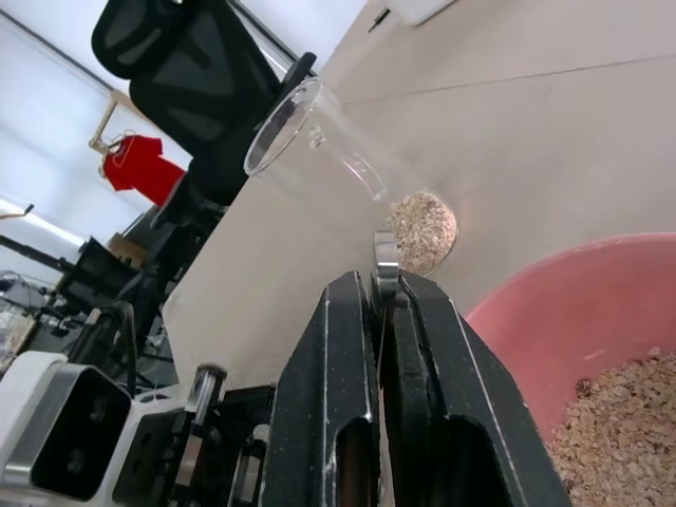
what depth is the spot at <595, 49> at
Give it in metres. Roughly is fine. About 0.25 m from the camera.
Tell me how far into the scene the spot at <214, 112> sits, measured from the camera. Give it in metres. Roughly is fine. I'd say 1.11 m.
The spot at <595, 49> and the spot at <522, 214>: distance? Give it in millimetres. Estimated: 120 mm.
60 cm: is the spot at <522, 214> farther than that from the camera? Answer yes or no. no
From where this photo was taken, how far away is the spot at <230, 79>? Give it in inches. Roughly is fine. 41 in or so.
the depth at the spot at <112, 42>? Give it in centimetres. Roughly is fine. Close to 100 cm.
